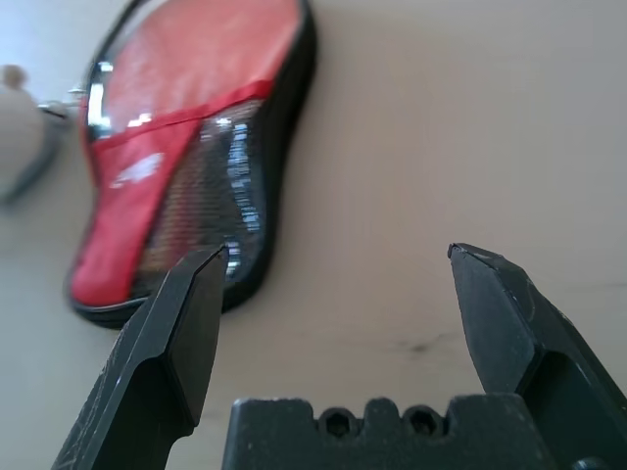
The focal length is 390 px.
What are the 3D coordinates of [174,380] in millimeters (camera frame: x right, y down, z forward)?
(-26, 29, 76)

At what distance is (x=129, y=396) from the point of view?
67 millimetres

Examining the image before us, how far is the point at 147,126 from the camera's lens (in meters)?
0.250

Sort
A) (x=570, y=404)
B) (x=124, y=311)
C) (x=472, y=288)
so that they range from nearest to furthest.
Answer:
(x=570, y=404) → (x=472, y=288) → (x=124, y=311)

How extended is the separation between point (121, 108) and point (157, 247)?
5.03 inches

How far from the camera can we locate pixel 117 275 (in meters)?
0.201

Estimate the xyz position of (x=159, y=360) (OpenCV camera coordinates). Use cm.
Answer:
(-2.8, 2.4, 7.2)

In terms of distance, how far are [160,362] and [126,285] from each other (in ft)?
0.462

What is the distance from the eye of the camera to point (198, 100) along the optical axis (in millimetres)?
244

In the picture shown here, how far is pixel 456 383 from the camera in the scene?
0.146 meters

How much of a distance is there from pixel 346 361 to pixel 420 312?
0.038m

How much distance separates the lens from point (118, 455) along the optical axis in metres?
0.061

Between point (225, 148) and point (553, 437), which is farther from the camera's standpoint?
point (225, 148)

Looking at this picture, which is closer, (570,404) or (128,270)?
(570,404)

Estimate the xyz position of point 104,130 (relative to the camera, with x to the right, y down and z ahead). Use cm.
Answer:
(-14.1, -7.3, 26.4)

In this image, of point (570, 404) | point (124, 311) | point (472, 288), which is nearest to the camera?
point (570, 404)

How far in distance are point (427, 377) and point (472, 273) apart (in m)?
0.062

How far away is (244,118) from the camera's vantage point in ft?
0.729

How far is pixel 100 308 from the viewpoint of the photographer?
0.197 metres

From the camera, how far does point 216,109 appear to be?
0.234 metres

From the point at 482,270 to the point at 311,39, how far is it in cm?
20.4

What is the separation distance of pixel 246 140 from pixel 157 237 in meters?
0.072
